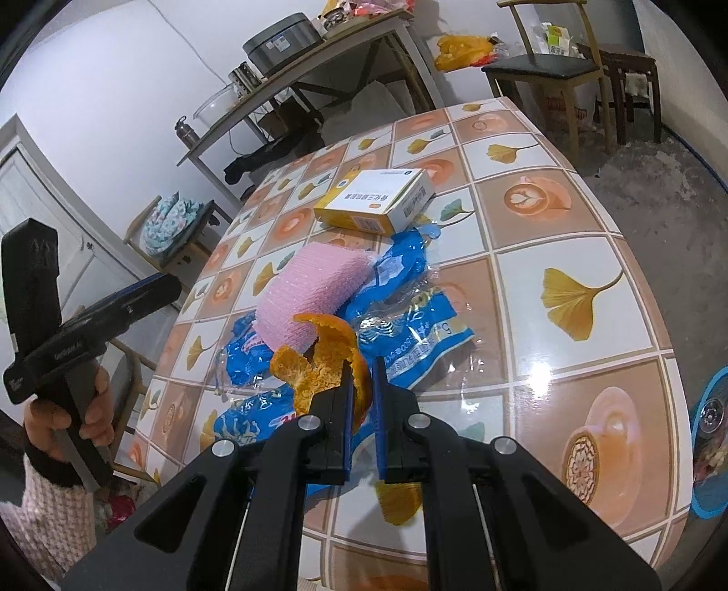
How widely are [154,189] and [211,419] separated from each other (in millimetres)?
1758

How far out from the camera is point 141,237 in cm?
123.0

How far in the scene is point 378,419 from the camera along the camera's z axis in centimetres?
8.2

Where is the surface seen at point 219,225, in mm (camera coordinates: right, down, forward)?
(-866, -464, 1538)

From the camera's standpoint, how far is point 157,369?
349mm

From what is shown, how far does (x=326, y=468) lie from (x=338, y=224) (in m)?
0.27

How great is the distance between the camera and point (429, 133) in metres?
0.35

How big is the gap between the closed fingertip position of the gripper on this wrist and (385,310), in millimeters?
69

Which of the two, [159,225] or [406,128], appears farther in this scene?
[159,225]

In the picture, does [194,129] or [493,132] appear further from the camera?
[194,129]

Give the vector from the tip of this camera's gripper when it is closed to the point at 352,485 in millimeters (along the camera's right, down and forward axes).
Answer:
(-6, 72, 9)

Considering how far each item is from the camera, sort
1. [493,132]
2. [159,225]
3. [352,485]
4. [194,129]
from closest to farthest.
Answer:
[352,485], [493,132], [194,129], [159,225]

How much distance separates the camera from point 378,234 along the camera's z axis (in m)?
0.26

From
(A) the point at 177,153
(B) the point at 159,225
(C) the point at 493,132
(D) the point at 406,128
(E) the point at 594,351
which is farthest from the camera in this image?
(A) the point at 177,153

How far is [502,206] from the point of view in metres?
0.20

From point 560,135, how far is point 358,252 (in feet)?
4.43

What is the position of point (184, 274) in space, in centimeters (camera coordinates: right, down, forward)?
(-100.2, -14.8, 137.2)

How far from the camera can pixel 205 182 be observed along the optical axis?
153.1 cm

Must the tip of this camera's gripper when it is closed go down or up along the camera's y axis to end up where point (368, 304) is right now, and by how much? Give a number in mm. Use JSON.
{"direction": "up", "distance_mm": 34}

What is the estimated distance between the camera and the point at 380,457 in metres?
0.07

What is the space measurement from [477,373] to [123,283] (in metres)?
1.98

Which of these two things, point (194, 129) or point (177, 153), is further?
point (177, 153)

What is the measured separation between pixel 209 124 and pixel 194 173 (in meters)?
0.64

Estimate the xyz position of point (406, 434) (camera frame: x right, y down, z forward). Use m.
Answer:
(0.014, 0.039, 0.075)

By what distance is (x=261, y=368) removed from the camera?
231mm

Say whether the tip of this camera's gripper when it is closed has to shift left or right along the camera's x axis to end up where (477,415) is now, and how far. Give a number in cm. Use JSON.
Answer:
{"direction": "right", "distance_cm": 6.1}

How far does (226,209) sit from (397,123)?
4.759 feet
